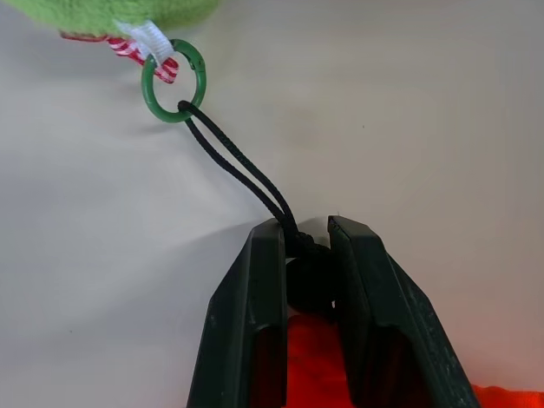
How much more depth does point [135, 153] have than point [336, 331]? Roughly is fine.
2 centimetres.
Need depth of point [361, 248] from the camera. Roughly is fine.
7 centimetres.
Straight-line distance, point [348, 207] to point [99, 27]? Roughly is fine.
8 centimetres.
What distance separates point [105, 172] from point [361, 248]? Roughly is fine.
8 centimetres.
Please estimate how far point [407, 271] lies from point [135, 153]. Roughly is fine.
9 centimetres.
